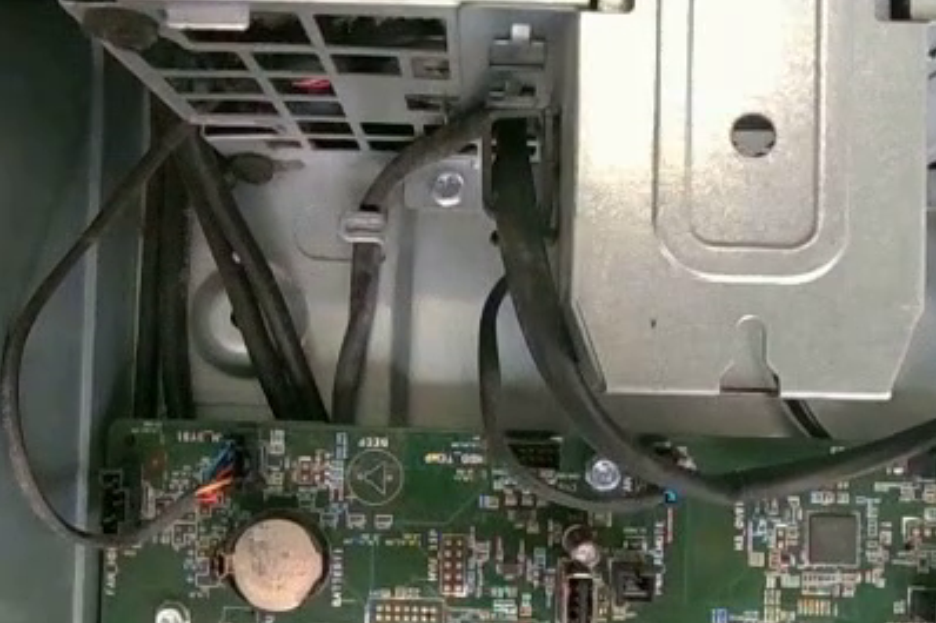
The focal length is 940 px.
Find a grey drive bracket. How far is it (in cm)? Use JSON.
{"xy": [739, 144], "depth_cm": 12.8}
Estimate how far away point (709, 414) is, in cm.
21.9
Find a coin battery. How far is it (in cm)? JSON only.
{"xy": [278, 555], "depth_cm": 20.1}
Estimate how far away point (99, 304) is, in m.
0.204
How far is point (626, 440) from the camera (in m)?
0.155
